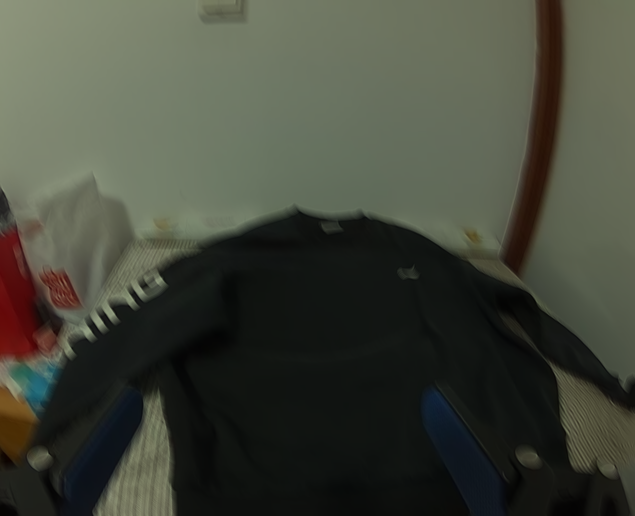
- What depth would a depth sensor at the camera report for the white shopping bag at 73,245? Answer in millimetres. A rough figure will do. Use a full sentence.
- The depth at the white shopping bag at 73,245 is 541 mm.
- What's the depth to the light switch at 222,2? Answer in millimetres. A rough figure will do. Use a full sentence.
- The depth at the light switch at 222,2 is 494 mm.
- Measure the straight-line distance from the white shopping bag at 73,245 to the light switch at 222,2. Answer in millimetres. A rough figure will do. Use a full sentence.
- The vector from the white shopping bag at 73,245 to the light switch at 222,2 has a length of 561 mm.
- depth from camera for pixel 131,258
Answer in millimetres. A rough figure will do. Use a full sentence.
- Pixel 131,258 lies at roughly 596 mm from the camera.
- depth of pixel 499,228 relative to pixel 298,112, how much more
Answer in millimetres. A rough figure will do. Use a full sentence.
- Behind pixel 298,112, at a greater camera distance, sits pixel 499,228, by 186 mm.
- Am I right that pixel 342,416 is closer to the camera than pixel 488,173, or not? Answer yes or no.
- Yes.
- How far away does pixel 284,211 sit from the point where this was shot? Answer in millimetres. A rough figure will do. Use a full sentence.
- Pixel 284,211 appears at a camera distance of 721 mm.
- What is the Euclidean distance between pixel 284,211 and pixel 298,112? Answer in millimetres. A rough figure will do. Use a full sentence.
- The vector from pixel 284,211 to pixel 298,112 has a length of 214 mm.
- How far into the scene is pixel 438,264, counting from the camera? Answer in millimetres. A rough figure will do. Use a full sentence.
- From the lens, pixel 438,264 is about 674 mm away.
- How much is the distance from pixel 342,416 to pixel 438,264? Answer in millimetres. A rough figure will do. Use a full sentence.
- Pixel 342,416 and pixel 438,264 are 438 mm apart.
